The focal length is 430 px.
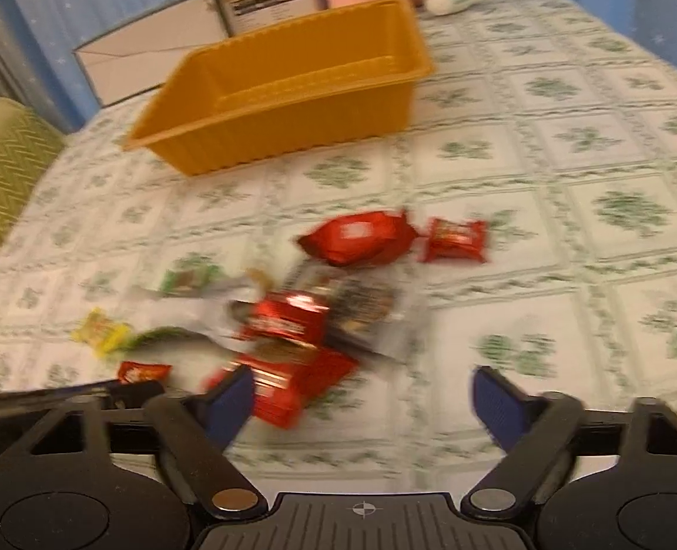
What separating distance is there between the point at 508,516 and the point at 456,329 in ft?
0.562

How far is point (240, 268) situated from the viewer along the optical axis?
29.7 centimetres

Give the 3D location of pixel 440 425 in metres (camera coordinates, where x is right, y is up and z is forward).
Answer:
(0.046, -0.069, 0.190)

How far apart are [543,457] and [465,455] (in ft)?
0.403

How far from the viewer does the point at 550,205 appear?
0.257 meters

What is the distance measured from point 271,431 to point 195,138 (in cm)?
25.3

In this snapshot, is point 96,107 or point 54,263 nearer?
point 54,263

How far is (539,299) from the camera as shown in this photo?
217 mm

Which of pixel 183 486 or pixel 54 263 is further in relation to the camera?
pixel 54 263

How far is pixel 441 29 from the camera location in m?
0.494

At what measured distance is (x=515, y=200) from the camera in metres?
0.268

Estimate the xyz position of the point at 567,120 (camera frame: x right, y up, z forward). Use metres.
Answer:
(0.187, 0.127, 0.310)

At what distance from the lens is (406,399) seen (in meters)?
0.204

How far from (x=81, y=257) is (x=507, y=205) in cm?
36.8

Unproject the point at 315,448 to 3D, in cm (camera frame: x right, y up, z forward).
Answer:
(-1.1, -8.3, 19.9)

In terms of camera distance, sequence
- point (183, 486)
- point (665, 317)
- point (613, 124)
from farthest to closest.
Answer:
point (613, 124), point (665, 317), point (183, 486)

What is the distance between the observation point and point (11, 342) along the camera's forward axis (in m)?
0.318

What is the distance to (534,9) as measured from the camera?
494 mm

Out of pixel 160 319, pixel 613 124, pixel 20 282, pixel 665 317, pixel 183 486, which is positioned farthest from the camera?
pixel 20 282

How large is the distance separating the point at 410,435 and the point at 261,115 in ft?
0.847

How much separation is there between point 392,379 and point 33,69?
5.193ft

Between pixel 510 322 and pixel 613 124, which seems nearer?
pixel 510 322

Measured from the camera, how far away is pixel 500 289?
0.229 metres
